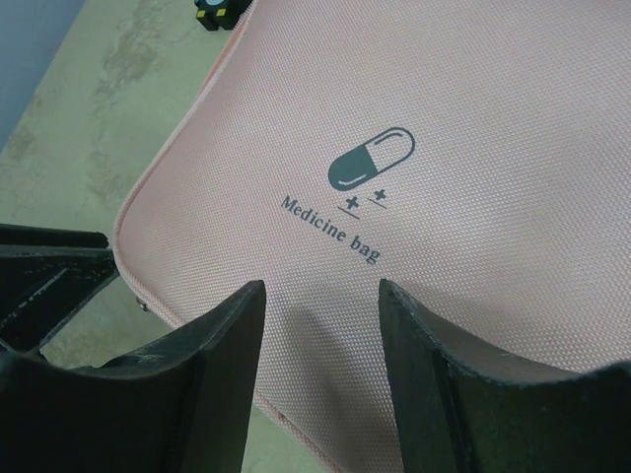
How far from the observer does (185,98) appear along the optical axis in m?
0.37

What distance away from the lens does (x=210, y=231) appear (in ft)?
0.62

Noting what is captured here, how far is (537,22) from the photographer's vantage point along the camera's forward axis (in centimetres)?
15.1

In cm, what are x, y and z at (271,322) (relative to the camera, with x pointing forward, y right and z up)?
(16.5, -2.2, -3.4)

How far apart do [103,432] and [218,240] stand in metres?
0.14

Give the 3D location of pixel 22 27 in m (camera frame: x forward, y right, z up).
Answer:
(0.492, -0.386, 0.276)

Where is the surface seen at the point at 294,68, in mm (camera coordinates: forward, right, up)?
(192, -14, 87)

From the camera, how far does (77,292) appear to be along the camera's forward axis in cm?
23.1

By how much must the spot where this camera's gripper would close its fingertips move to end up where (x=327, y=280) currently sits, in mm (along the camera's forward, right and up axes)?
(9, 3, 3)

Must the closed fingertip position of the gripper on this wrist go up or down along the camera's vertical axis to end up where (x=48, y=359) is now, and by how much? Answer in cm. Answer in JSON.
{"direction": "down", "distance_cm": 9.4}

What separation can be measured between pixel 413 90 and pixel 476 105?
0.089 ft

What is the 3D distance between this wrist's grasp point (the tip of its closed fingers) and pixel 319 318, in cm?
1.5

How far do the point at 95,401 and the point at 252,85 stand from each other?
0.18 metres

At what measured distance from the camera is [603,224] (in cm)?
12.8

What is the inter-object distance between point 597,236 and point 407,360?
0.08 meters

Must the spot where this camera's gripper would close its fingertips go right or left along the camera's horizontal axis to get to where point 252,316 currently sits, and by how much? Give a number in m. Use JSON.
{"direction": "left", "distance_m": 0.022}

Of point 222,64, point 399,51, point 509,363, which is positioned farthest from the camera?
point 222,64

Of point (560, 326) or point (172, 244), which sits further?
point (172, 244)

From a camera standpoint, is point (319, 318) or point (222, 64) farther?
point (222, 64)

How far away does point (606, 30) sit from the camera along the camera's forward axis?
0.14 meters

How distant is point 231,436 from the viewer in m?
0.10

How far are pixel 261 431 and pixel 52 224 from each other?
322 mm

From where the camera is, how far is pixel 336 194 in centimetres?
16.5

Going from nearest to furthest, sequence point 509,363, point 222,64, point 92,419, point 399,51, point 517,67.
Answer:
point 92,419
point 509,363
point 517,67
point 399,51
point 222,64

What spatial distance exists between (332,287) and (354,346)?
0.03m

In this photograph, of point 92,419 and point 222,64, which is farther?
point 222,64

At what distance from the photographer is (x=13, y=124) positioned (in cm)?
52.8
